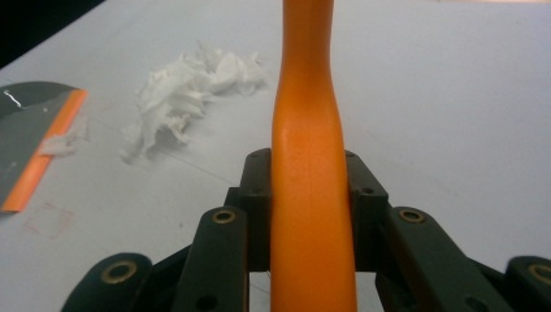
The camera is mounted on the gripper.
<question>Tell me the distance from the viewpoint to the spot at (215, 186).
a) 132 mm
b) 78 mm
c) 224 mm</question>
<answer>c)</answer>
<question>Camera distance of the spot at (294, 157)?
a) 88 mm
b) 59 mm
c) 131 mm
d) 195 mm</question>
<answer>a)</answer>
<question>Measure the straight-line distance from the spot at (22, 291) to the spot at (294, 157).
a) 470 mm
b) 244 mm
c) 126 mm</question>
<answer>b)</answer>
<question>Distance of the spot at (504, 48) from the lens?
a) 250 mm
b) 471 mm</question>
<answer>a)</answer>
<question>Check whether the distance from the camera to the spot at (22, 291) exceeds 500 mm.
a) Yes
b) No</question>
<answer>b)</answer>
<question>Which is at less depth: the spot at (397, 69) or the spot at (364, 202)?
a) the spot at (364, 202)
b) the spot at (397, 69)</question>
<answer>a)</answer>
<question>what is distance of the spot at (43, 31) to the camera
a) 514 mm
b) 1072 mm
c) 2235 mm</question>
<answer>a)</answer>
